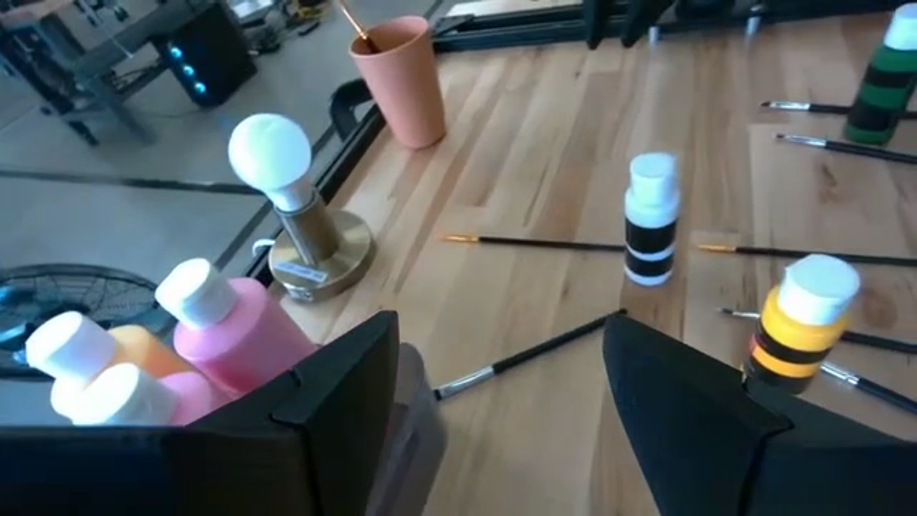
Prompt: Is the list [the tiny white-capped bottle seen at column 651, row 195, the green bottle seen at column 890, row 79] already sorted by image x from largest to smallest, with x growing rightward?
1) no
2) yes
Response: 1

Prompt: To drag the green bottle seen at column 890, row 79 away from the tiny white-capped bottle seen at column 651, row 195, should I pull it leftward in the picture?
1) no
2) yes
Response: 1

